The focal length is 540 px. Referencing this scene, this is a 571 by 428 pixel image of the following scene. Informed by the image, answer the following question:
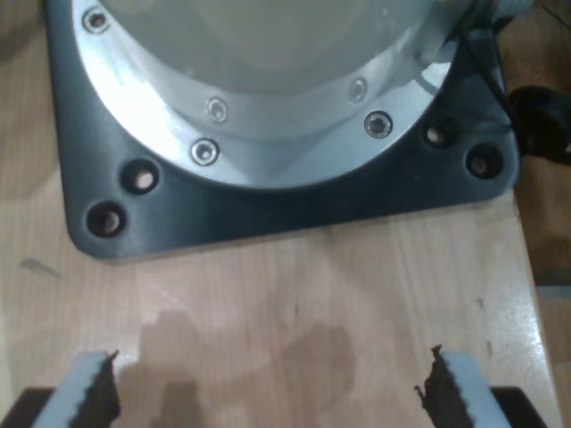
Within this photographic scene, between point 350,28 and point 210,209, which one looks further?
point 210,209

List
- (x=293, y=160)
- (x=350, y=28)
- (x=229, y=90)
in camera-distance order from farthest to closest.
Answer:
(x=293, y=160) > (x=229, y=90) > (x=350, y=28)

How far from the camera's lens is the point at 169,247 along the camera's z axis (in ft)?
0.567

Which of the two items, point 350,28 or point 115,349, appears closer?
point 350,28

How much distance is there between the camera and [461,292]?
178 mm

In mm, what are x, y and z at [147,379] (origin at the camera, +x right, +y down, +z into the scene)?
(-44, 51, 172)

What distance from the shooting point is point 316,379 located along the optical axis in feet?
0.569

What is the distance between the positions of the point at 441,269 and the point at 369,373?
4.1 cm

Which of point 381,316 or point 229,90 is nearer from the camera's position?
point 229,90

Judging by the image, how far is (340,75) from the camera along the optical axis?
140 mm

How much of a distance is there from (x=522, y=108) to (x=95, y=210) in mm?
142

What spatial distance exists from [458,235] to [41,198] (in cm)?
13.7

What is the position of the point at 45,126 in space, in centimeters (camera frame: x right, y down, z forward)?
(-8.0, -3.0, 18.2)

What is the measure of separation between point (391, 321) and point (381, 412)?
0.028 m

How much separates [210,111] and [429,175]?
7.3cm

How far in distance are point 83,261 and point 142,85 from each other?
0.059 m

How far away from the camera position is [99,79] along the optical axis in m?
0.167

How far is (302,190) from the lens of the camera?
17.4 centimetres

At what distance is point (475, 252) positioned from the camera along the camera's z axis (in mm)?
179

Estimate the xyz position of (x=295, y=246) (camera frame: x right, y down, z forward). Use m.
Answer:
(0.003, 0.009, 0.178)

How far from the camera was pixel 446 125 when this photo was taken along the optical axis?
180mm

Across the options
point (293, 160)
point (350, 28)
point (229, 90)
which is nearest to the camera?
point (350, 28)

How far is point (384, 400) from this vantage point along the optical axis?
0.173 meters
